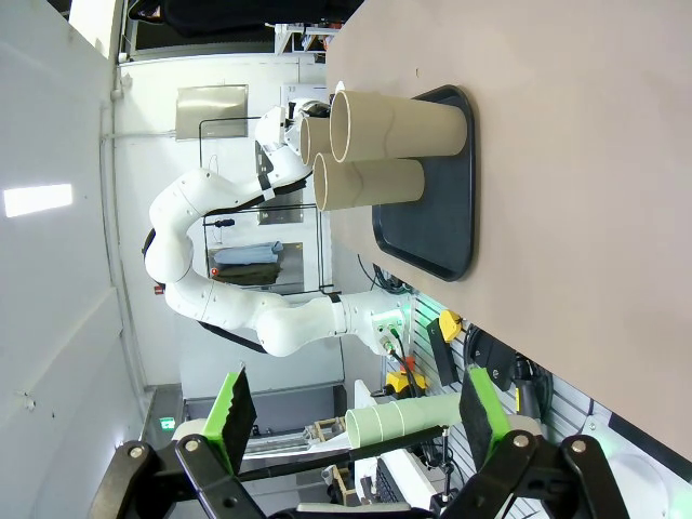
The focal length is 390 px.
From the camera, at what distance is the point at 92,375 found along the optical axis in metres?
3.06

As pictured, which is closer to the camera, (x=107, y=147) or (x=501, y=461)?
(x=501, y=461)

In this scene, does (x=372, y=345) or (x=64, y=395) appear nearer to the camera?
(x=372, y=345)

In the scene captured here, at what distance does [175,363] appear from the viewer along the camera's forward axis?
4.34m

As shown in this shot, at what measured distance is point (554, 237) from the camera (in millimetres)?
342

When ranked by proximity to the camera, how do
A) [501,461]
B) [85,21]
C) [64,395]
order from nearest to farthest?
[501,461] < [64,395] < [85,21]

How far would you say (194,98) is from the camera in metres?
3.90

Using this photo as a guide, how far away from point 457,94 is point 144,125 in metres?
4.41

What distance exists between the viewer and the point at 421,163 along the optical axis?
581 millimetres

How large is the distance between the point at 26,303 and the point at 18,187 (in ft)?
2.76

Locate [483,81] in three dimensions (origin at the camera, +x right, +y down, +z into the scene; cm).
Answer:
(16.0, -22.0, 40.8)

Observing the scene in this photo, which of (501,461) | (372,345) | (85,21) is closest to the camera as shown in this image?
(501,461)

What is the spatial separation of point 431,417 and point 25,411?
2.73 m

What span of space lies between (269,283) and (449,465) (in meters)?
3.69

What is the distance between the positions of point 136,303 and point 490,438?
477.7 centimetres

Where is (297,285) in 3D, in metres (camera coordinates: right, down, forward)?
(-0.560, 0.197, 4.387)

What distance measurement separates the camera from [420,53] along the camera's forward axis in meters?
0.54

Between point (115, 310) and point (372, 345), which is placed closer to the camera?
point (372, 345)

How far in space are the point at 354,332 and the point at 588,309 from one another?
76.0cm

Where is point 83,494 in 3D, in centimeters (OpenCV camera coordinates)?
(-223.8, 191.8, 238.4)

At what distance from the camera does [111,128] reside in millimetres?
3747

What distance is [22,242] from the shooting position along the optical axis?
84.29 inches

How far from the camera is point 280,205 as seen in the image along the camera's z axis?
4.16m
